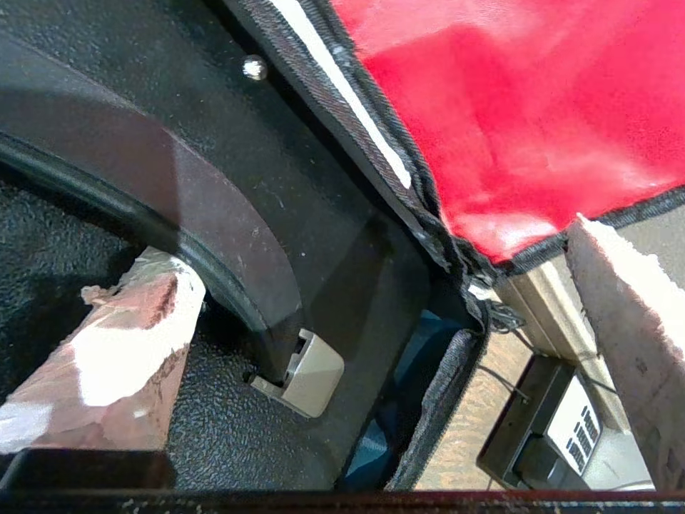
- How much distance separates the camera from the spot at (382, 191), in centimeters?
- 17.9 cm
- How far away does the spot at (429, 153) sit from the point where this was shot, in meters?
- 0.186 m
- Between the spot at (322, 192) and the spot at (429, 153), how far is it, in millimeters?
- 48 mm
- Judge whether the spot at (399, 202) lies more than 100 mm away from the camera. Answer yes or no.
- Yes
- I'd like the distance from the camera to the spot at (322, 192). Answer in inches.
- 6.8 in
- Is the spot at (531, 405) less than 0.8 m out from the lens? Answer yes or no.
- Yes
